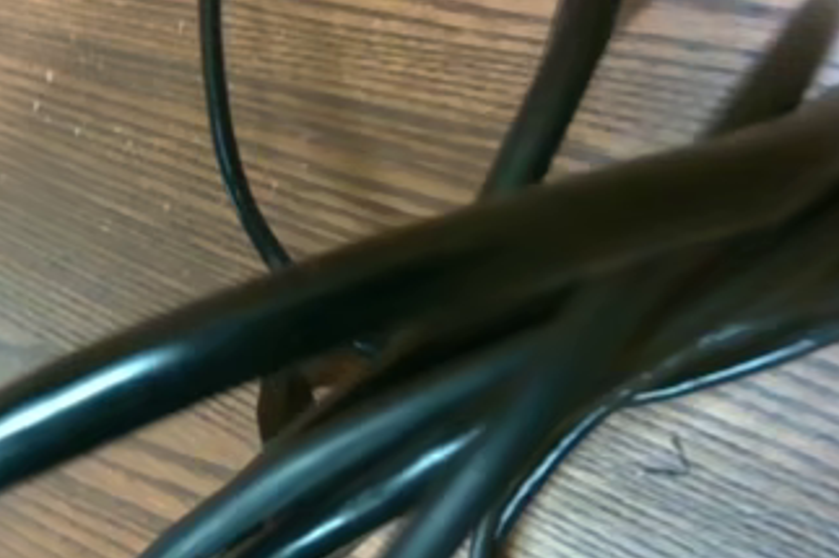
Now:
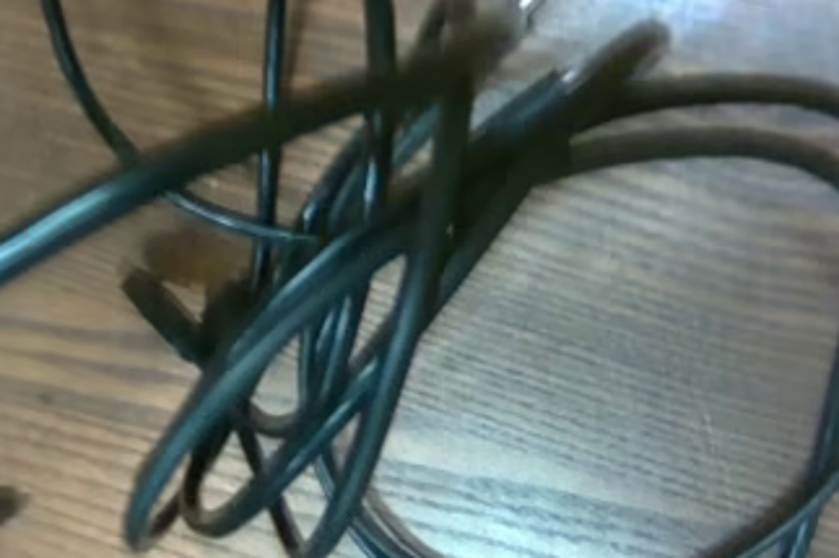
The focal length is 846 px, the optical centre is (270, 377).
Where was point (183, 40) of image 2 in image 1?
[362, 147]
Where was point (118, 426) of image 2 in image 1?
out of view
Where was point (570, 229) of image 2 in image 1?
out of view
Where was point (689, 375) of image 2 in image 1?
out of view
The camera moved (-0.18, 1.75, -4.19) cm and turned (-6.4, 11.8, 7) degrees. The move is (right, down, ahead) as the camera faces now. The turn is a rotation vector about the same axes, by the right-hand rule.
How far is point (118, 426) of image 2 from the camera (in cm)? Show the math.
Same point in image 1: out of view, so can't triangulate
Depth ≈ 26.9 cm
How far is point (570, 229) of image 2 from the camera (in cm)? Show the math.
Same point in image 1: out of view, so can't triangulate
Depth ≈ 19.1 cm
